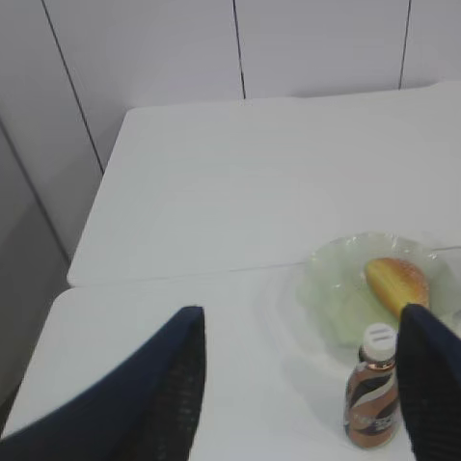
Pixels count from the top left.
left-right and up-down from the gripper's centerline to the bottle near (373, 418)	0.078 m right, 0.290 m down
